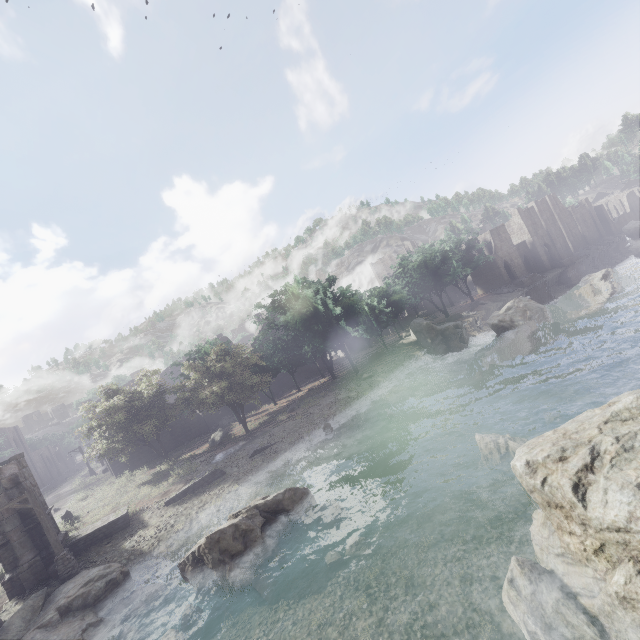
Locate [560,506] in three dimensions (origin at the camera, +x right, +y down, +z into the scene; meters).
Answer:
(5.46, 4.23, 7.27)

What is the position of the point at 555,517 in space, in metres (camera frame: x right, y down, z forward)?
(5.53, 4.64, 7.52)

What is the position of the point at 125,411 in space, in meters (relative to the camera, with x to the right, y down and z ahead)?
(-16.53, 7.78, 27.20)

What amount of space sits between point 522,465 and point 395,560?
6.01m

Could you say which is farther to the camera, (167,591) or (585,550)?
(167,591)

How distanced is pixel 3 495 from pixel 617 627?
24.9 meters

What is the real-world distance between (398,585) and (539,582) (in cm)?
436

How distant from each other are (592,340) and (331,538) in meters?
22.0

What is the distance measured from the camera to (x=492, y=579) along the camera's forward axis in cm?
910

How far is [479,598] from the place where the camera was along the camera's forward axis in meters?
8.76

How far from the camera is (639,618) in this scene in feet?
19.3

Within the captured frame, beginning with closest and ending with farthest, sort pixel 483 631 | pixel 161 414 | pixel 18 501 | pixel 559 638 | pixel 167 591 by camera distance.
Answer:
pixel 559 638
pixel 483 631
pixel 167 591
pixel 18 501
pixel 161 414

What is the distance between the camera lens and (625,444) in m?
7.15

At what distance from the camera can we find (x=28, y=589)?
16.1m

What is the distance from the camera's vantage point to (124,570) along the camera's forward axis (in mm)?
15062

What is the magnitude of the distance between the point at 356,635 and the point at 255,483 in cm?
1256

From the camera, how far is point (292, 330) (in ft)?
110

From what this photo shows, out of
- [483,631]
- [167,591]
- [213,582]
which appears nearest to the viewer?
[483,631]

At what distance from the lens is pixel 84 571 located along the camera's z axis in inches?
599

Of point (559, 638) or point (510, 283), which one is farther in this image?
point (510, 283)

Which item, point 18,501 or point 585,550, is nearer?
point 585,550

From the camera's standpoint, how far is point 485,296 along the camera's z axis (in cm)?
5409

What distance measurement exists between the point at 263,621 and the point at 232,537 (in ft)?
9.79
